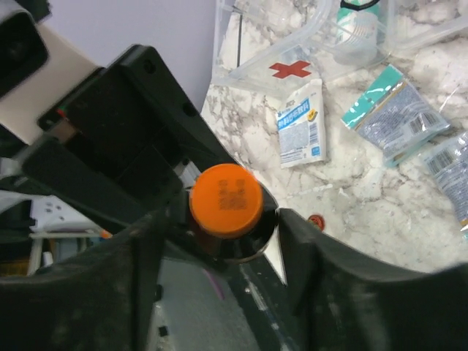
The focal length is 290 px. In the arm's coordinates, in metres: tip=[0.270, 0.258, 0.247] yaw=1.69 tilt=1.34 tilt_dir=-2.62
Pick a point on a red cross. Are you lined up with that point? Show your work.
Red cross: at (296, 69)
Where the gripper would land, going straight down: (435, 222)
Error right in the picture: about -0.102 m
Error up in the picture: about 0.199 m
Picture right, in the arm's axes = (cos(yaw), sin(yaw)) = (cos(1.69), sin(1.69)) = (-0.119, 0.993)
Picture up, in the arm's axes = (-sin(yaw), cos(yaw)) = (-0.993, -0.119)
Move = error right * picture right + error up * picture up = -0.102 * (-0.119, 0.993) + 0.199 * (-0.993, -0.119) = (-0.185, -0.125) m
Target = tip + move = (0.270, 0.258) + (-0.185, -0.125) = (0.085, 0.133) m
Distance to move = sqrt((-0.185)^2 + (-0.125)^2) = 0.223 m
Lined up (within 0.02 m)? 0.223 >= 0.02, so no
